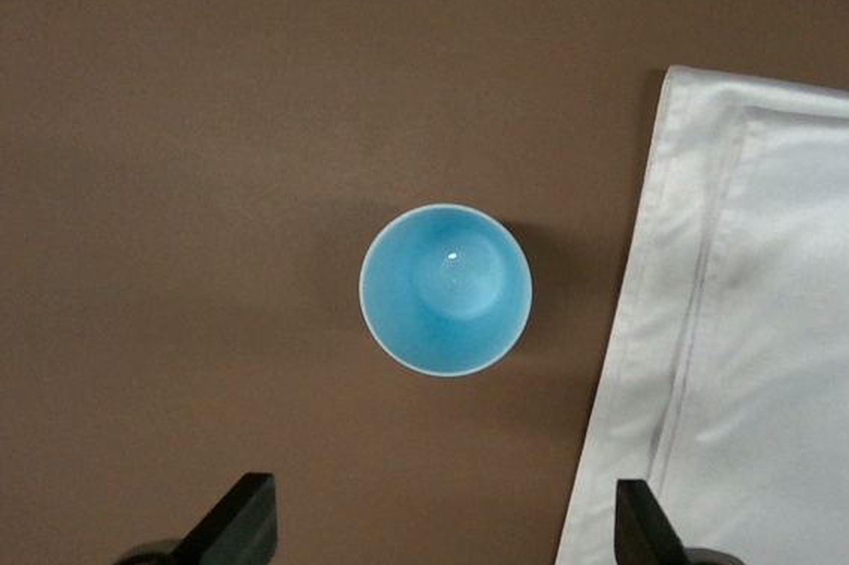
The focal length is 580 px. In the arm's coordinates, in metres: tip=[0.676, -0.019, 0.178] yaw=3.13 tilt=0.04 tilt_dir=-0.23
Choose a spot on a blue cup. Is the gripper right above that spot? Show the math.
Blue cup: pixel (446, 278)
Where the gripper would land: (478, 366)
Offset right in the picture ≈ -0.018 m
Offset up in the picture ≈ 0.053 m
Picture right, in the arm's axes = (cos(yaw), sin(yaw)) = (cos(3.13), sin(3.13)) = (-1.000, 0.012)
Picture up, in the arm's axes = (-sin(yaw), cos(yaw)) = (-0.012, -1.000)
Move = offset right · picture right + offset up · picture up = -0.018 · (-1.000, 0.012) + 0.053 · (-0.012, -1.000) = (0.017, -0.053) m
Target = tip + move = (0.676, -0.019) + (0.017, -0.053) = (0.693, -0.072) m
Length of the move = √(0.017² + (-0.053)²) = 0.056 m
Lined up (within 0.02 m)? 0.056 ≥ 0.02, so no
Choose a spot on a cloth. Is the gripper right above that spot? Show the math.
Cloth: pixel (779, 375)
Where the gripper would land: (478, 366)
Offset right in the picture ≈ 0.175 m
Offset up in the picture ≈ -0.006 m
Picture right, in the arm's axes = (cos(yaw), sin(yaw)) = (cos(3.13), sin(3.13)) = (-1.000, 0.012)
Picture up, in the arm's axes = (-sin(yaw), cos(yaw)) = (-0.012, -1.000)
Move = offset right · picture right + offset up · picture up = 0.175 · (-1.000, 0.012) + (-0.006) · (-0.012, -1.000) = (-0.175, 0.008) m
Target = tip + move = (0.676, -0.019) + (-0.175, 0.008) = (0.501, -0.011) m
Length of the move = √((-0.175)² + 0.008²) = 0.175 m
Lined up (within 0.02 m)? 0.175 ≥ 0.02, so no
